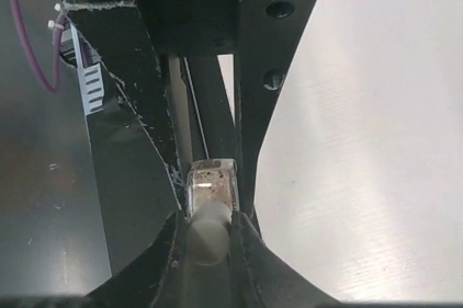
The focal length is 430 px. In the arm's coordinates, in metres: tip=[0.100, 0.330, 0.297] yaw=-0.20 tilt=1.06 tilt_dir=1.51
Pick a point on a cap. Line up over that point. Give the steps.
Cap: pixel (211, 236)
Spot straight below the gripper: (209, 222)
Error right in the picture ≈ 0.001 m
Error up in the picture ≈ -0.005 m
Picture right, in the arm's axes = (cos(yaw), sin(yaw)) = (cos(-0.20), sin(-0.20)) = (0.980, -0.199)
Picture up, in the arm's axes = (-sin(yaw), cos(yaw)) = (0.199, 0.980)
Move = error right × picture right + error up × picture up = 0.001 × (0.980, -0.199) + (-0.005) × (0.199, 0.980) = (0.000, -0.005) m
Goal = tip + move = (0.100, 0.330) + (0.000, -0.005) = (0.100, 0.325) m
Length of the move = √(0.000² + (-0.005)²) = 0.005 m
Lined up already (within 0.02 m)? 0.005 < 0.02, so yes
